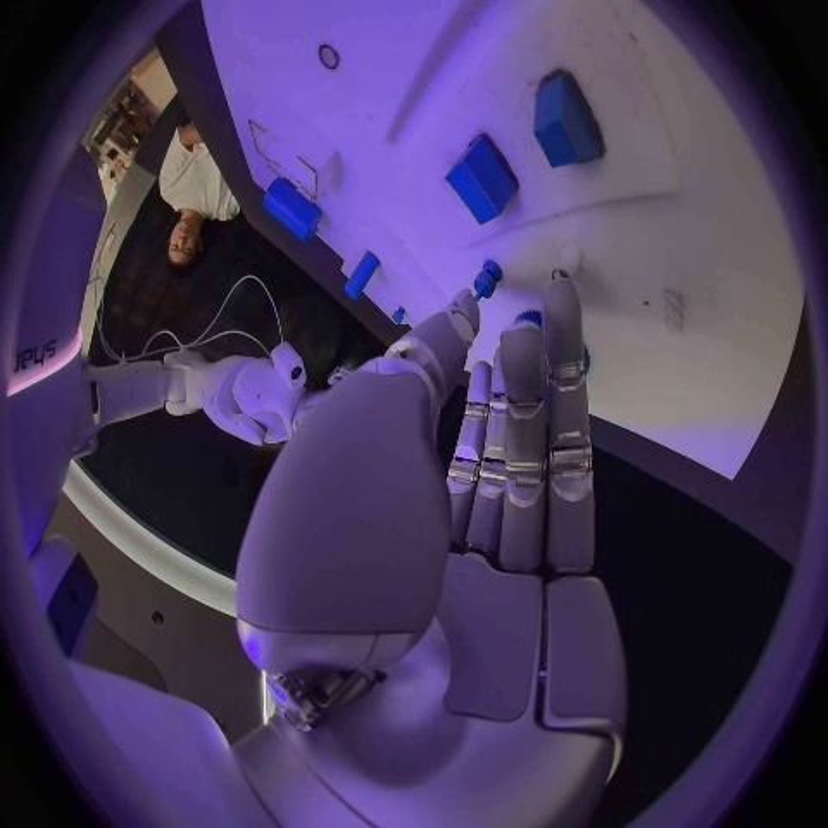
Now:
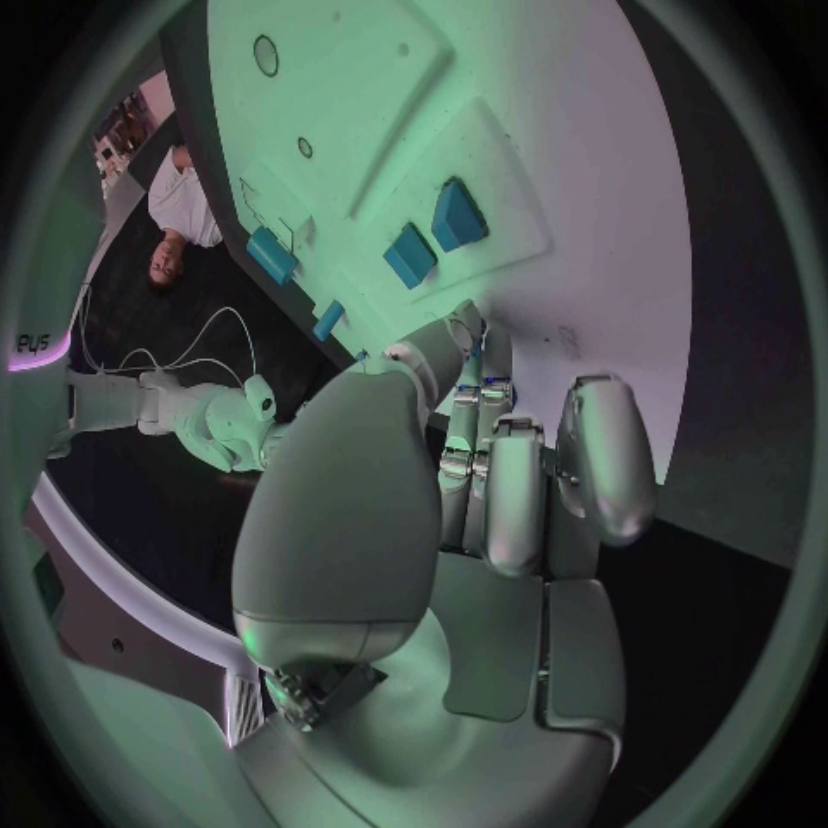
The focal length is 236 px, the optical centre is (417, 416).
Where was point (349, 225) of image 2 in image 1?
[388, 150]
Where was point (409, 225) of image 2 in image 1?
[482, 137]
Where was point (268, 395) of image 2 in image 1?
[297, 364]
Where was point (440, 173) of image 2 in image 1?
[537, 64]
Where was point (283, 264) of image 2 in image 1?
[305, 217]
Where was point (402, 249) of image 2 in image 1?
[477, 167]
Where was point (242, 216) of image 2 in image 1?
[255, 170]
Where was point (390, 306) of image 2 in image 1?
[439, 253]
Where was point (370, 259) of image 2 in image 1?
[417, 192]
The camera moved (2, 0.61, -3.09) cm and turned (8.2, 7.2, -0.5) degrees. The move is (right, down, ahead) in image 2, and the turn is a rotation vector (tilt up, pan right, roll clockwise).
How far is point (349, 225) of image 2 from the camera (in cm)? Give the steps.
Same point in image 1: (388, 150)
Lens distortion: too large to triangulate
Estimated depth ~ 14.2 cm
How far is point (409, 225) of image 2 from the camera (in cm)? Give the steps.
Same point in image 1: (482, 137)
Lens distortion: too large to triangulate
Estimated depth ~ 10.4 cm
